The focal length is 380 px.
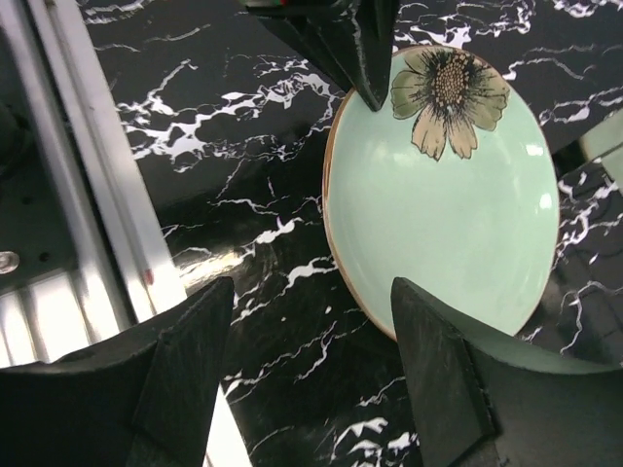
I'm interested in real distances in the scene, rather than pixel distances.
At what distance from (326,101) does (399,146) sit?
0.304ft

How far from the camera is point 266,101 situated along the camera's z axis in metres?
0.295

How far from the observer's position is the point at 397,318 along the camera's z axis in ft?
0.457

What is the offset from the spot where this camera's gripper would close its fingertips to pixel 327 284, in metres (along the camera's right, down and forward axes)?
(0.010, 0.013, 0.111)

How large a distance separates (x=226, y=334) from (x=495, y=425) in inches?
3.83

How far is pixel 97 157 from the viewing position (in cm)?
26.6

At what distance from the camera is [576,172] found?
31.6cm

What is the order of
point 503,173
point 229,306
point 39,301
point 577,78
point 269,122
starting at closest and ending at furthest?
point 229,306, point 39,301, point 503,173, point 269,122, point 577,78

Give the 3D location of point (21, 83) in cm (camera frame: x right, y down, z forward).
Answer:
(-21.0, -11.1, 27.0)

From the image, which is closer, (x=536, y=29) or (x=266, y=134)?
(x=266, y=134)

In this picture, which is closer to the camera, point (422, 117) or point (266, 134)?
point (422, 117)

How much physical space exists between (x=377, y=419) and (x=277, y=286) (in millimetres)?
106

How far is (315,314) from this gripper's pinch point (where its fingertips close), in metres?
0.109

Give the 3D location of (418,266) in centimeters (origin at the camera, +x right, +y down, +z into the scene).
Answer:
(6.4, 1.8, 23.9)

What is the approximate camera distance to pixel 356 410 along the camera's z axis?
9.43 inches

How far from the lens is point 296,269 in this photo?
0.854 ft

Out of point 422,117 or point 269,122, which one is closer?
point 422,117

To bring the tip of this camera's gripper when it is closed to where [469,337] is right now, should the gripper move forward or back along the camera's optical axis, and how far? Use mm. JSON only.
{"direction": "back", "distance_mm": 63}

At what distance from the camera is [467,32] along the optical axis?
0.345 metres

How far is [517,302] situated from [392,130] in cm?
14.1

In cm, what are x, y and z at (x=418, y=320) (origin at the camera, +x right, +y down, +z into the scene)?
(3.0, 2.4, 11.2)

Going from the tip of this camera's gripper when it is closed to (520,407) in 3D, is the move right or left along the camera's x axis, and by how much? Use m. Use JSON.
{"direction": "right", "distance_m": 0.033}

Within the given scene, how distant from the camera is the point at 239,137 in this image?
0.928 feet

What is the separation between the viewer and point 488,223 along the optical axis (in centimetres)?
26.3

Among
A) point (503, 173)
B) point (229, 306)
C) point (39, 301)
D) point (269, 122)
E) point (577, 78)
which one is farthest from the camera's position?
point (577, 78)

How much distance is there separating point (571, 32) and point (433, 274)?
0.305m

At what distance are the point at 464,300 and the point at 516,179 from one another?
0.318ft
